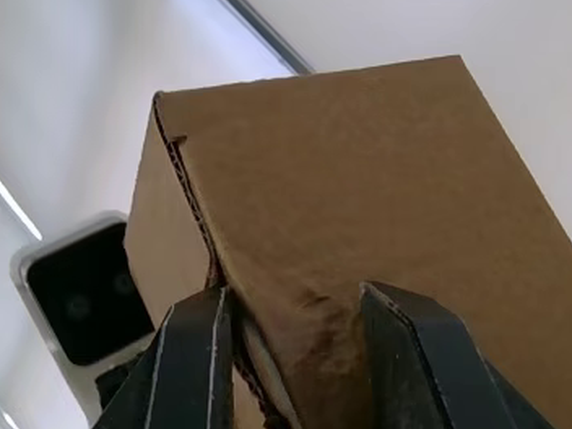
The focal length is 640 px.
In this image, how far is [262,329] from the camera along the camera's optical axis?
95 mm

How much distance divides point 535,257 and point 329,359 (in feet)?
0.175

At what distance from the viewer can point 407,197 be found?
12.4cm

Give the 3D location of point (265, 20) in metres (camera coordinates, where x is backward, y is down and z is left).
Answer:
(-1.053, -0.309, 0.034)

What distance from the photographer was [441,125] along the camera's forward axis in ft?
0.446

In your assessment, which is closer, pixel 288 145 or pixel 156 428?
pixel 156 428

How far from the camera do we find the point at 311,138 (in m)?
0.122

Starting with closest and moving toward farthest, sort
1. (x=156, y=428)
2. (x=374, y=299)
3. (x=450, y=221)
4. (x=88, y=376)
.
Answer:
1. (x=156, y=428)
2. (x=374, y=299)
3. (x=450, y=221)
4. (x=88, y=376)

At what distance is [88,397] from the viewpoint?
21.0cm

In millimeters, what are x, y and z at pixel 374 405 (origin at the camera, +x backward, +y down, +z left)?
(-89, 27, -13)

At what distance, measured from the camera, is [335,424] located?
3.47 inches

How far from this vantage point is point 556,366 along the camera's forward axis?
4.39 inches

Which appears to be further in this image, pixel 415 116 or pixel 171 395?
pixel 415 116

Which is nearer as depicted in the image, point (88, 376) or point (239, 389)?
point (239, 389)

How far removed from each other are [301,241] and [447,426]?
49 mm

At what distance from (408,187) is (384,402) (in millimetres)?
53

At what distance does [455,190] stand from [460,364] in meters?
0.064

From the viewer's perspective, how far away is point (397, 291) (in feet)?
0.300

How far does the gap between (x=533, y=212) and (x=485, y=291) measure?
0.091 ft

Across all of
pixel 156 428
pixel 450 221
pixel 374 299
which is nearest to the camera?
pixel 156 428

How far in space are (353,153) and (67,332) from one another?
13.1 cm

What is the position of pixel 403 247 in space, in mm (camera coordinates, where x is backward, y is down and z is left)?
(-117, 6, -21)

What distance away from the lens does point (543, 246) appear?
0.428 feet
